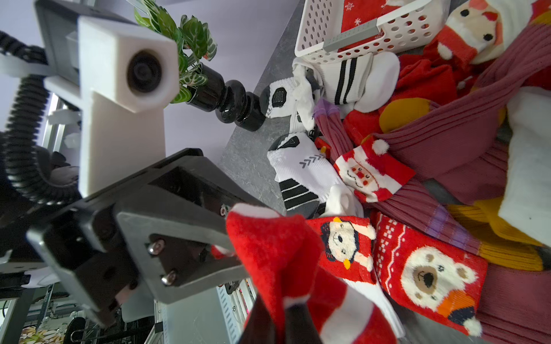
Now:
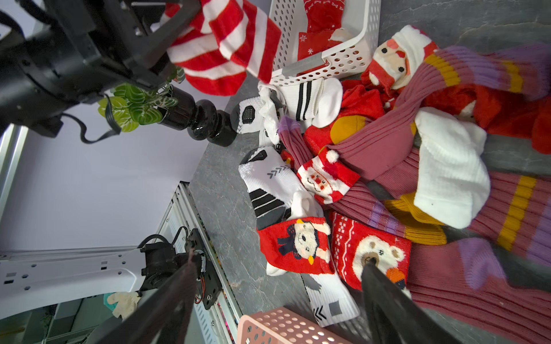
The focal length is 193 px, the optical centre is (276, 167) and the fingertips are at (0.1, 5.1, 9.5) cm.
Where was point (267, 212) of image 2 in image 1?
[298, 205]
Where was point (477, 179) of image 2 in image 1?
out of view
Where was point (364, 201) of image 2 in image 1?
[421, 204]
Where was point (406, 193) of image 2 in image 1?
[483, 199]
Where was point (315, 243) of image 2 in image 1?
[354, 246]
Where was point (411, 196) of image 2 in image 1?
[493, 204]
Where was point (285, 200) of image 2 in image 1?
[319, 194]
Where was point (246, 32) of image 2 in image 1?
out of view
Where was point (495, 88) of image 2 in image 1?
out of view
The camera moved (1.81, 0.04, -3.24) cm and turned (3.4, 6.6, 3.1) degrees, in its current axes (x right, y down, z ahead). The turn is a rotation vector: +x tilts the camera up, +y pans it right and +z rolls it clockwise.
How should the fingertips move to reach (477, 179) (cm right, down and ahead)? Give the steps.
Match in image 1: out of view, so can't triangulate
Depth ≈ 19.9 cm
Right of the camera = (x − centre x) × depth / focal length = (477 − 276) × 19.9 / 193 = 20.7 cm
Down from the camera = (y − centre y) × depth / focal length = (179 − 167) × 19.9 / 193 = 1.2 cm
Offset = (right, down, depth) − fingertips = (20.7, 1.2, 19.9) − (0.1, 5.1, 9.5) = (20.6, -3.9, 10.4) cm
Would the fingertips close on that exact spot? no
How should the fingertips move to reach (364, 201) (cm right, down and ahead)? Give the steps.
Match in image 1: (421, 204)
Lens distortion: small
Corrected for the turn = (421, 204) rotated by (-3.4, -6.6, -3.1) degrees = (392, 206)
Parallax in x = 392 − 364 = 28 px
Pixels from centre = 392 − 276 = 116 px
Depth = (focal length × move right − pixels from centre × move ahead) / parallax = (193 × 1.81 − 116 × (-3.24)) / 28 = (349.33 − (-375.84)) / 28 = 725.17 / 28 = 25.9 cm
Right of the camera ≈ 11.8 cm
Down from the camera ≈ 4.3 cm
Offset = (right, down, depth) − fingertips = (11.8, 4.3, 25.9) − (0.1, 5.1, 9.5) = (11.7, -0.8, 16.4) cm
Would the fingertips close on that exact spot? no
